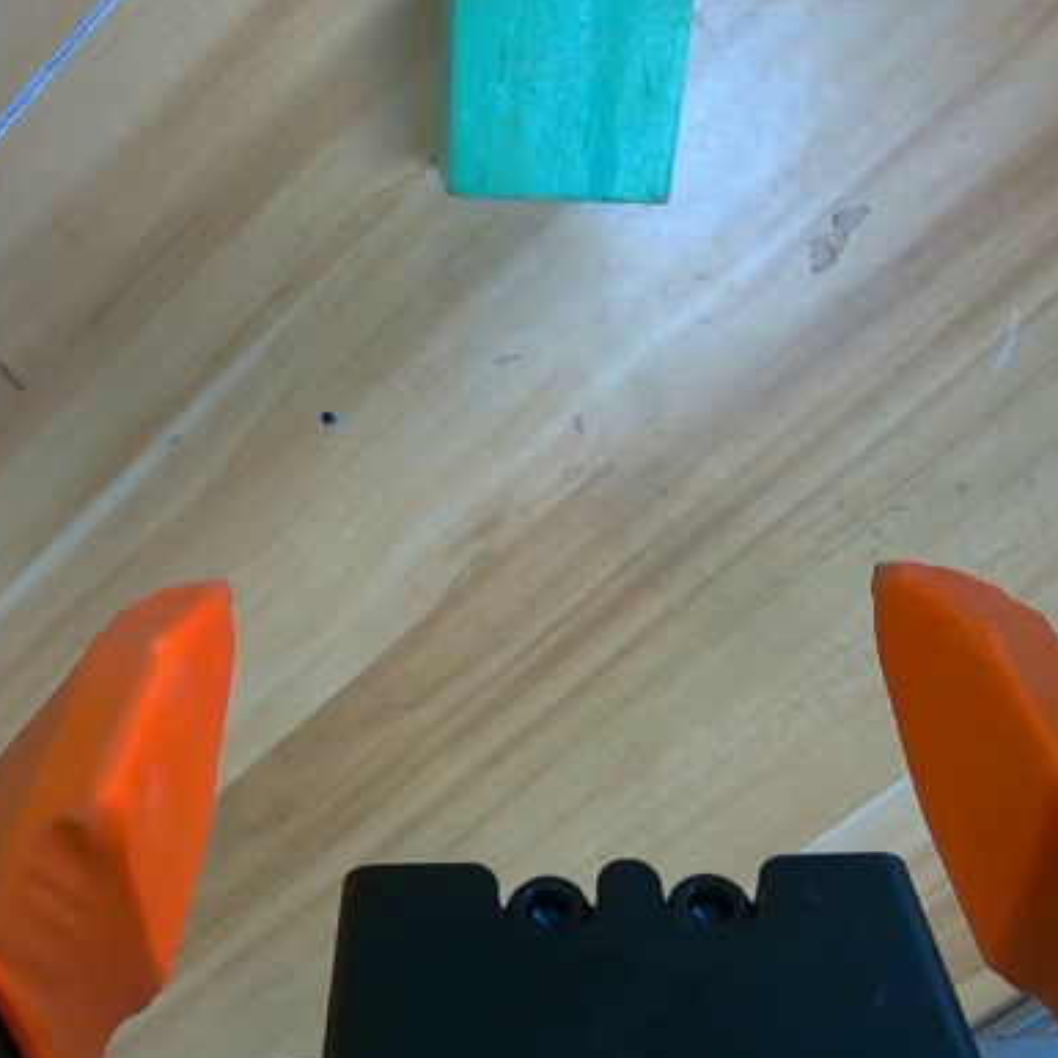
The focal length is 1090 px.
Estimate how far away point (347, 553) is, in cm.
26.7
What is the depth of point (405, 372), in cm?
24.8
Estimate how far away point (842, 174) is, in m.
0.238
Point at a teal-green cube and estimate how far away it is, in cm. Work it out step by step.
Location: (567, 42)
Edges: (447, 69), (684, 80)
Apparent span = sqrt((684 - 447)**2 + (80 - 69)**2) = 237 px
True span ~ 4.1 cm
Depth = focal length * true span / apparent span = 1090 * 4.1 / 237 = 18.9 cm
